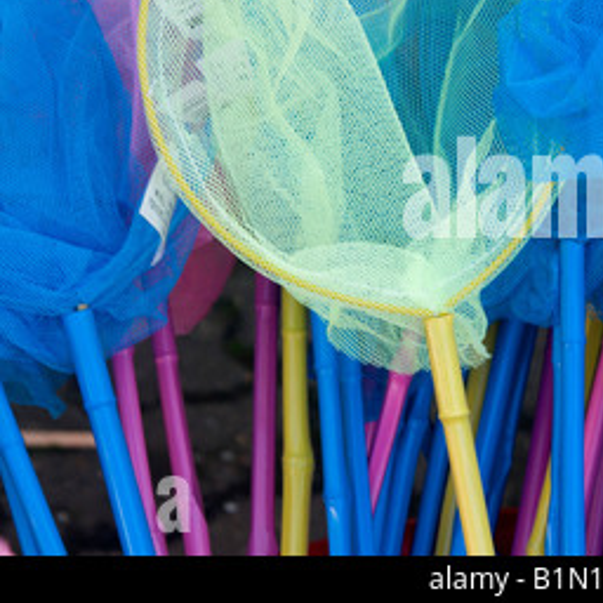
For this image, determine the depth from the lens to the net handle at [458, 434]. 0.927 m
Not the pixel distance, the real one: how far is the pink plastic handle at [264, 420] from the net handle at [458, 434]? 0.192 m
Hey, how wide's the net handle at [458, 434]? 0.012 m
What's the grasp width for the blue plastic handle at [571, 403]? 0.012 m
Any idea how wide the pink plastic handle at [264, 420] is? 0.010 m
